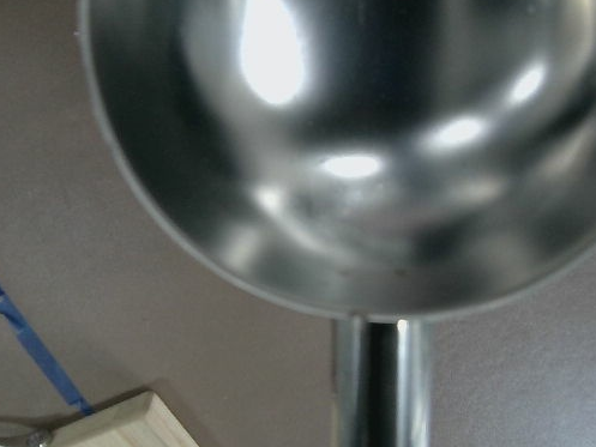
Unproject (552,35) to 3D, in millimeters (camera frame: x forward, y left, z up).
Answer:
(112, -52, 39)

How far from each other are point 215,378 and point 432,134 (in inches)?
8.37

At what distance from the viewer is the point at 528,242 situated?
0.108m

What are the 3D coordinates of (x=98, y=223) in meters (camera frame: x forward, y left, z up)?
(0.252, 0.089, 0.000)

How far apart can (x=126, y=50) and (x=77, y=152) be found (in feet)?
0.484

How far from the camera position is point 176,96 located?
108 mm

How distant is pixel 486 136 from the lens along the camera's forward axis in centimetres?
11.6

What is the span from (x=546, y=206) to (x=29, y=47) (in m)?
0.199

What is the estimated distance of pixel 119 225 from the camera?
0.826 ft

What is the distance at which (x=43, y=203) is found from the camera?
247 millimetres

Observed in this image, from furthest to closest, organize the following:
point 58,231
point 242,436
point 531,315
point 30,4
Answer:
point 242,436 > point 531,315 > point 58,231 > point 30,4

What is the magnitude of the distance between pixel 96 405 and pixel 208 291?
3.79 inches

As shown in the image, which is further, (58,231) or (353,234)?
(58,231)

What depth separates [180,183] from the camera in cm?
10.6

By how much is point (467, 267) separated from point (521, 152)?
28 mm

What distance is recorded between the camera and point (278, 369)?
28.9 cm

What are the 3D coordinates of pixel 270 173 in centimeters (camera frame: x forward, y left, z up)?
(11.3, 0.6, 1.0)

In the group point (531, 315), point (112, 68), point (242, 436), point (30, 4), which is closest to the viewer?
point (112, 68)

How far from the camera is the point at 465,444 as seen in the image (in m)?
0.313

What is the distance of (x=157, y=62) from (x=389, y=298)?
62 mm

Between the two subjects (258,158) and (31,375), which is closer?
(258,158)

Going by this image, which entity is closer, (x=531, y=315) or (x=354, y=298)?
(x=354, y=298)

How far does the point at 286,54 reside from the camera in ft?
0.378
